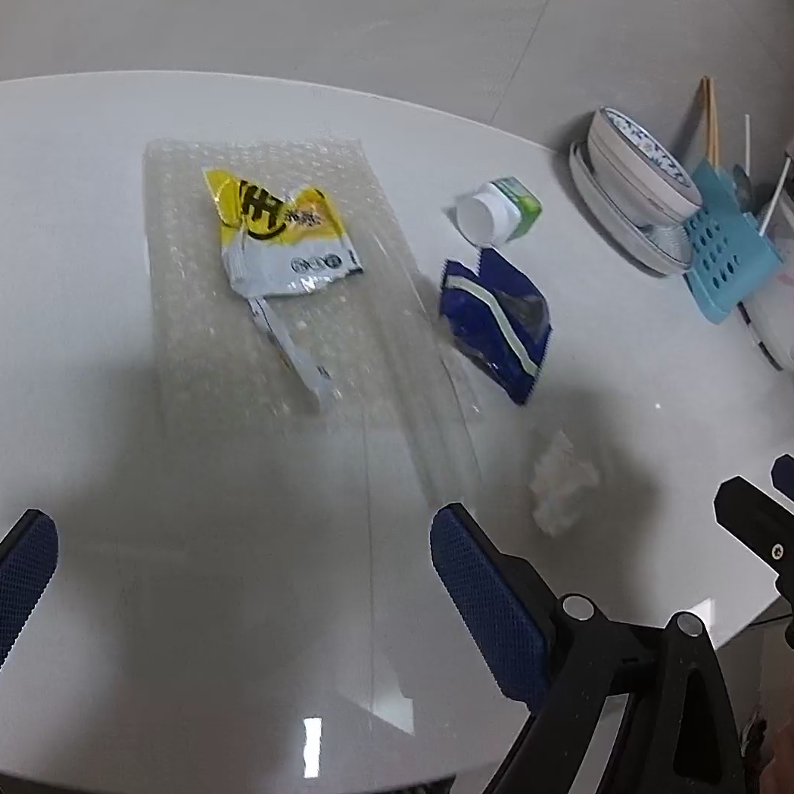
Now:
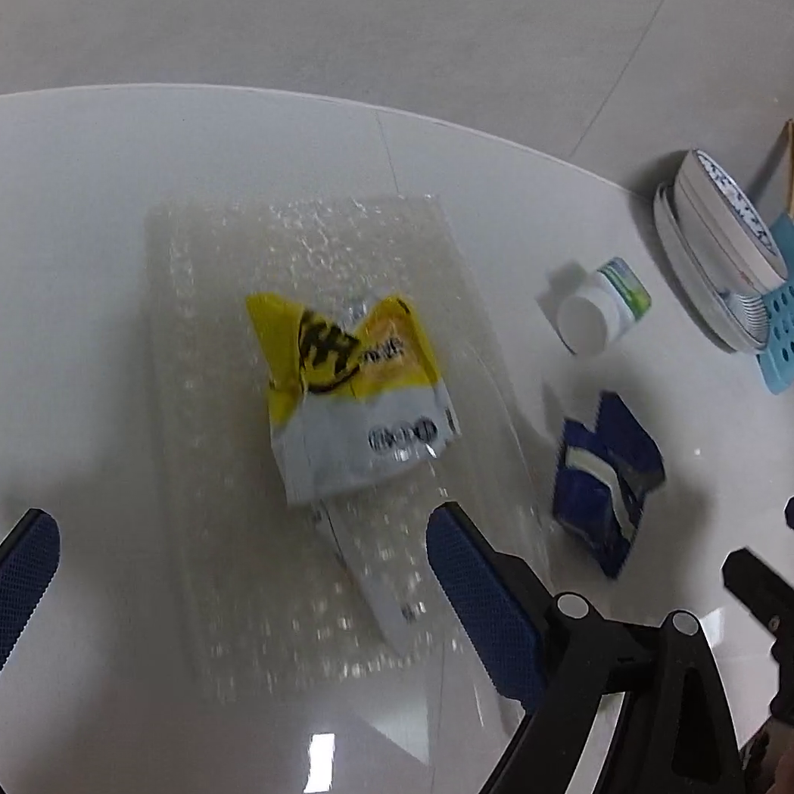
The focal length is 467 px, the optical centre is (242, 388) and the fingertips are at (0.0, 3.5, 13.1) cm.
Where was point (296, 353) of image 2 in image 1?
[238, 204]
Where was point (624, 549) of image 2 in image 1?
[528, 381]
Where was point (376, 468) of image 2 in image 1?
[297, 285]
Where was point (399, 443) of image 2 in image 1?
[313, 268]
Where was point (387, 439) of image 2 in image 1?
[304, 265]
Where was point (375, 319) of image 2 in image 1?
[298, 200]
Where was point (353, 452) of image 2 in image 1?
[280, 272]
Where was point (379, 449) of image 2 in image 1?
[299, 270]
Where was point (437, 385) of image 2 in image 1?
[343, 237]
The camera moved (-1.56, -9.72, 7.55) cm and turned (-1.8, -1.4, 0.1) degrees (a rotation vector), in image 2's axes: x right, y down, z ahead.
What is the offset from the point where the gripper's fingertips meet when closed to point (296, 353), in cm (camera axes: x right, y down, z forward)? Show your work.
Match in image 1: (238, 204)
Lens distortion: too large to triangulate
Depth by eye ≈ 16.4 cm
Right of the camera = (x - centre x) × depth / focal length = (296 - 242) × 16.4 / 467 = 1.9 cm
Down from the camera = (y - centre y) × depth / focal length = (353 - 388) × 16.4 / 467 = -1.2 cm
From the fingertips = (right, down, depth) - fingertips = (1.9, -1.2, 16.4) - (0.0, 3.5, 13.1) = (1.9, -4.7, 3.3) cm
Between the fingers? no
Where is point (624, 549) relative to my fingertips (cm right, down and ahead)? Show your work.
Match in image 1: (528, 381)
Lens distortion: too large to triangulate
Depth by eye ≈ 17.3 cm
Right of the camera ≈ 20.1 cm
Down from the camera ≈ 8.5 cm
From the fingertips = (right, down, depth) - fingertips = (20.1, 8.5, 17.3) - (0.0, 3.5, 13.1) = (20.1, 5.0, 4.2) cm
Between the fingers? no
